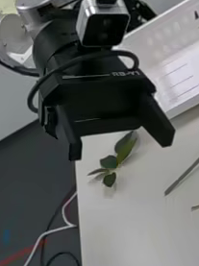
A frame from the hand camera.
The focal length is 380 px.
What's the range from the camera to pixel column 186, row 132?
Approximately 71.1 centimetres.
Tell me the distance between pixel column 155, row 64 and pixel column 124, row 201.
Approximately 40.4 centimetres.
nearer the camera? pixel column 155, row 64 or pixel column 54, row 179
Pixel column 155, row 64.
